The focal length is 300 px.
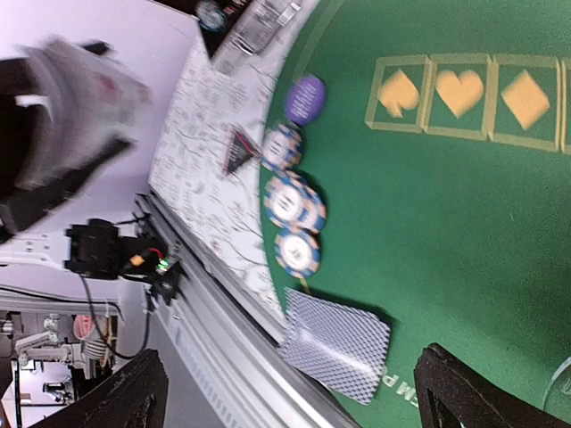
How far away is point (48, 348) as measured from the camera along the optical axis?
0.89 meters

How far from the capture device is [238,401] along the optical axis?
0.28 metres

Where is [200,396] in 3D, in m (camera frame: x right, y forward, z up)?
(-0.113, 0.337, -0.240)

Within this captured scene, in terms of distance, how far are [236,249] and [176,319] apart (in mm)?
178

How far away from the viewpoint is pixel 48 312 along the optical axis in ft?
1.76

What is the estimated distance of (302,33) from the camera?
283 millimetres

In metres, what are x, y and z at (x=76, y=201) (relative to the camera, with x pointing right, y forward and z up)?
(-0.452, 0.546, 0.024)

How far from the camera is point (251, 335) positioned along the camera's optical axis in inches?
11.07

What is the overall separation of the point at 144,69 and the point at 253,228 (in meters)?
0.48

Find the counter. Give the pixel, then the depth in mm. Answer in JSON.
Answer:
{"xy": [214, 169], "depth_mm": 373}

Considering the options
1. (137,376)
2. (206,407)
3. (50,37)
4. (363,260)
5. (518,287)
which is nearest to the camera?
(137,376)

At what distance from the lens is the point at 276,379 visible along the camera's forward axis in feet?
0.81

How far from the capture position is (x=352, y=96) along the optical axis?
0.740 feet

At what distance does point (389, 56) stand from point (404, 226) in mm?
130

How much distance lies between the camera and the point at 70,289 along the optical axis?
58.5cm

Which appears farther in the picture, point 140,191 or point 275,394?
point 140,191

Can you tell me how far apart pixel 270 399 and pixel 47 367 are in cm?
405.9

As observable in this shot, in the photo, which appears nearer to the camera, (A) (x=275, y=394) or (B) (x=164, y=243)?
(A) (x=275, y=394)
